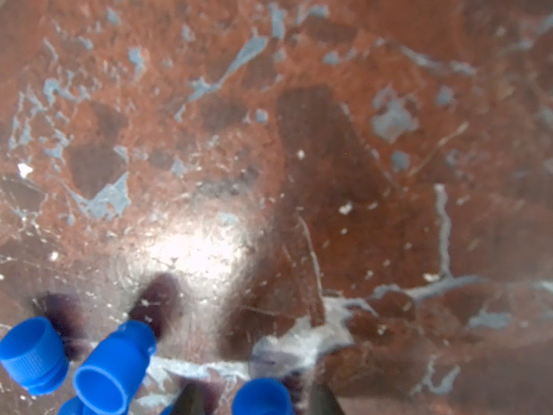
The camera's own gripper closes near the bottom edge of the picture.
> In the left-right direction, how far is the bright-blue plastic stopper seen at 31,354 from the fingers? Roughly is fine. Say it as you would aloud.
left sixty-five millimetres
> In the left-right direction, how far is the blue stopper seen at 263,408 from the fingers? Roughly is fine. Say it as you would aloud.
right two millimetres
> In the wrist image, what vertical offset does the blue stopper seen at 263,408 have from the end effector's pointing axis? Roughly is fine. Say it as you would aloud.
down two millimetres
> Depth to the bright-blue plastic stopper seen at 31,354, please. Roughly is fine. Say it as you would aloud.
one hundred seven millimetres
